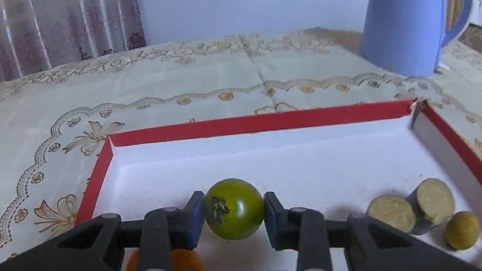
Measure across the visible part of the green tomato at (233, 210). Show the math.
True size ≈ 3.3 cm
Edge pixels: (233, 178), (233, 240)
Size in pixels = 240 - 178 = 62 px
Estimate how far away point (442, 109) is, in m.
0.30
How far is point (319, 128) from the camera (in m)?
0.25
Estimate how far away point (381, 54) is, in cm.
40.1
